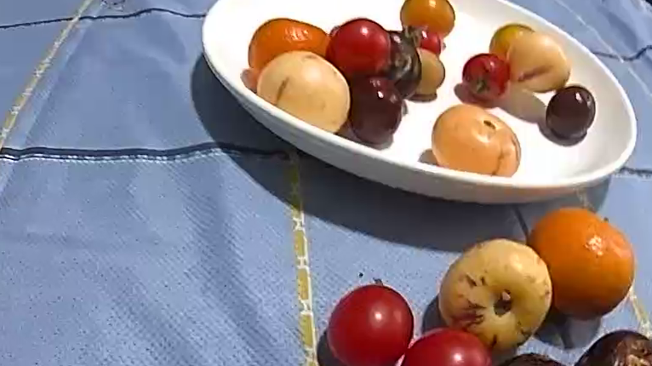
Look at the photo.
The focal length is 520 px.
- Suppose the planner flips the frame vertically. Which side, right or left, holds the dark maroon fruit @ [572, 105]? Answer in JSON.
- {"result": "right"}
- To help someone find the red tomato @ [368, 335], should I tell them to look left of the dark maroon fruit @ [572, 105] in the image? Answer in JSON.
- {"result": "yes"}
